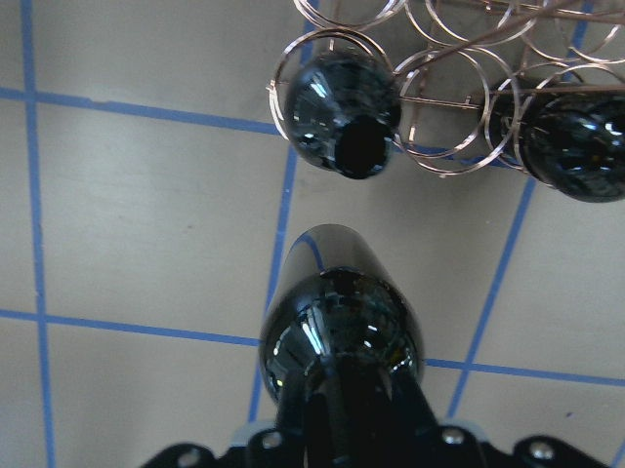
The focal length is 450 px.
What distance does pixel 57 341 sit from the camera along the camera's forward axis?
0.51 metres

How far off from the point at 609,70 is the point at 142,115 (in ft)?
1.40

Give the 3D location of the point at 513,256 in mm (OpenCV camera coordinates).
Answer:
(207, 27, 478)

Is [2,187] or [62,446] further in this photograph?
[62,446]

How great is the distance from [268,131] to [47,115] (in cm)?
20.5

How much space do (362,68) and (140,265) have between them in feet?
1.10

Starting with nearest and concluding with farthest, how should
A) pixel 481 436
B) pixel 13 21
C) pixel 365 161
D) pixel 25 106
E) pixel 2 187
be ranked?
pixel 481 436, pixel 365 161, pixel 13 21, pixel 25 106, pixel 2 187

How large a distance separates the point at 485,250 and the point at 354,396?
0.37m

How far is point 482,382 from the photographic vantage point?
0.54 meters

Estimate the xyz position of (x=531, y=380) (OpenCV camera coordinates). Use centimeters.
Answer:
(25.5, 17.9, 53.8)

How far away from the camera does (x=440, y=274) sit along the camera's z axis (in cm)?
48.5

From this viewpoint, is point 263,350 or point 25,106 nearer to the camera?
point 263,350

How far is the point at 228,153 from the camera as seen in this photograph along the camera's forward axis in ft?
1.42

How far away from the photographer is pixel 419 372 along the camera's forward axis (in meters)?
0.19

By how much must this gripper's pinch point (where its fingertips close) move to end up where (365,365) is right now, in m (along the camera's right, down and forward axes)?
(0.006, -0.011, 0.006)

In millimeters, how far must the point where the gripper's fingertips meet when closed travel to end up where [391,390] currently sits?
16

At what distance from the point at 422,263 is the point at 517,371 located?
18.9 cm

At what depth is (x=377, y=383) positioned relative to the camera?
0.508 ft

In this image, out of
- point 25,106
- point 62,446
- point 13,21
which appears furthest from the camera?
point 62,446

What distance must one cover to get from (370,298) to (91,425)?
518mm

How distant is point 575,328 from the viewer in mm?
512

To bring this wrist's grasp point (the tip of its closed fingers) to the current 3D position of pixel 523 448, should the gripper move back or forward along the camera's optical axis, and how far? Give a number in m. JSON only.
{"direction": "back", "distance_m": 0.054}

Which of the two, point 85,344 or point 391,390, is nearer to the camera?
point 391,390

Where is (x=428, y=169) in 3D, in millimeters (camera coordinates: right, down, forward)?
(100, -57, 412)

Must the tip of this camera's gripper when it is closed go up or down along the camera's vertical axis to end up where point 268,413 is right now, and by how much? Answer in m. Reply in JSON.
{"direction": "down", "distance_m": 0.163}

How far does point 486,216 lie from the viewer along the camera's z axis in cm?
46.2

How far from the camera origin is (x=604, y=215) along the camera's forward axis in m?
0.46
